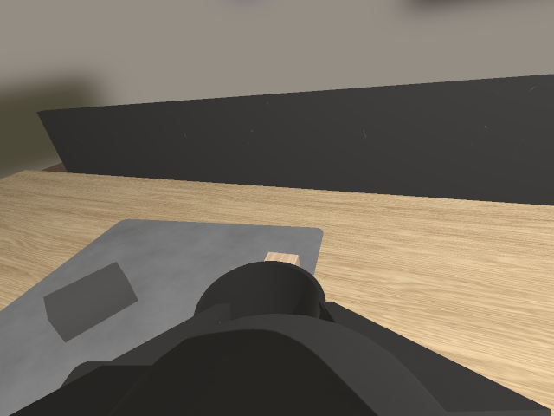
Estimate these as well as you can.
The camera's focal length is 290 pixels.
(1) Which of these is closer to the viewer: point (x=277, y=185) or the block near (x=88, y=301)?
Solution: block near (x=88, y=301)
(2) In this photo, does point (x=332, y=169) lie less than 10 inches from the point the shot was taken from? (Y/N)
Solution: N
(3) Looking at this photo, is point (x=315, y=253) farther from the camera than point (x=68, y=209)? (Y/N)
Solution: N
